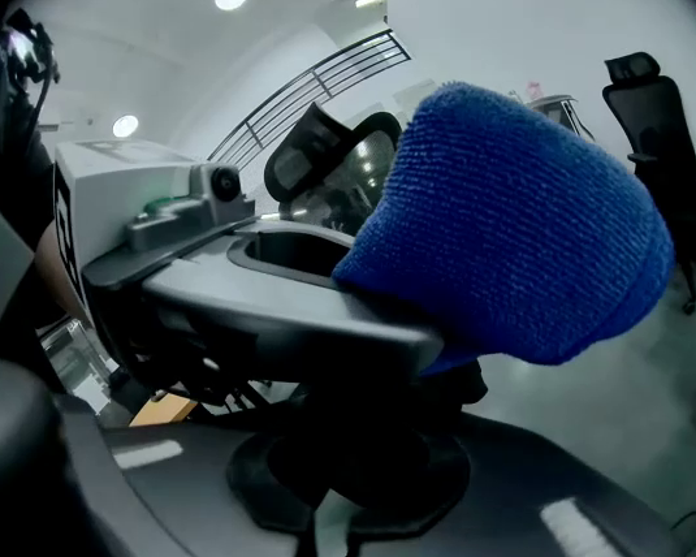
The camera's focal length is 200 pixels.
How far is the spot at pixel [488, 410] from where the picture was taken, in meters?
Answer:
0.560m
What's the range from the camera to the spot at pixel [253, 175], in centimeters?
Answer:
334.0cm
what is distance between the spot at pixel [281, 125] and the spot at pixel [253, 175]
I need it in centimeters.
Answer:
105.0cm
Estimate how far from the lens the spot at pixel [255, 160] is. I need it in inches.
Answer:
127.9in
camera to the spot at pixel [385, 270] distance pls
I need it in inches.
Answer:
2.5in
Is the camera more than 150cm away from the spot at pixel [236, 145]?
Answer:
Yes
